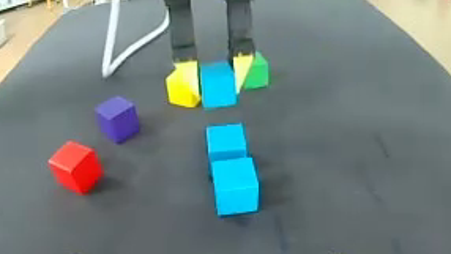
Input: Would a person carrying the red cube at (x=76, y=169) over to the blue cube at (x=234, y=177) have to move it toward the right or the left side of the photo?
Output: right
Input: which direction does the green cube at (x=259, y=78) need to be dragged to reach the red cube at (x=76, y=169), right or left?
Output: left
Input: Benchmarked against the blue cube at (x=234, y=177), is the green cube at (x=259, y=78) farther or closer from the viewer's standpoint?
Output: farther
